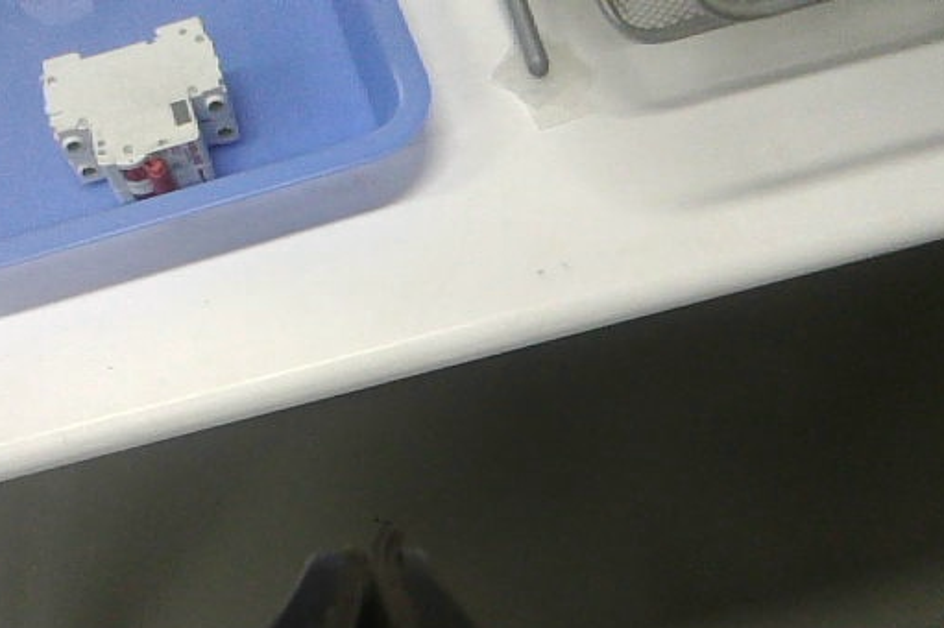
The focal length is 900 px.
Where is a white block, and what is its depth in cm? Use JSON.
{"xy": [137, 124], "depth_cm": 38.0}
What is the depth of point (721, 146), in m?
0.404
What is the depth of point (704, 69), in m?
0.421
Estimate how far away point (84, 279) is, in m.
0.396
